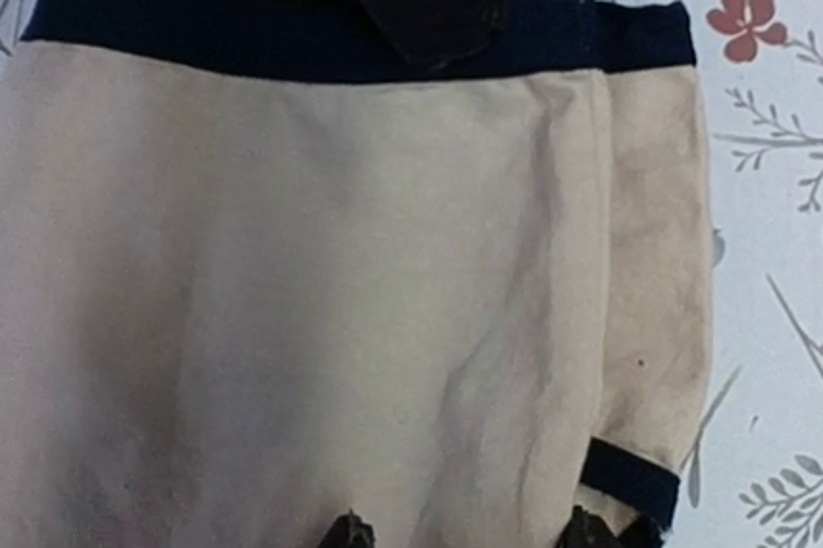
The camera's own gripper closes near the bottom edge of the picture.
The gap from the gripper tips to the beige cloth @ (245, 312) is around 5.8 cm.
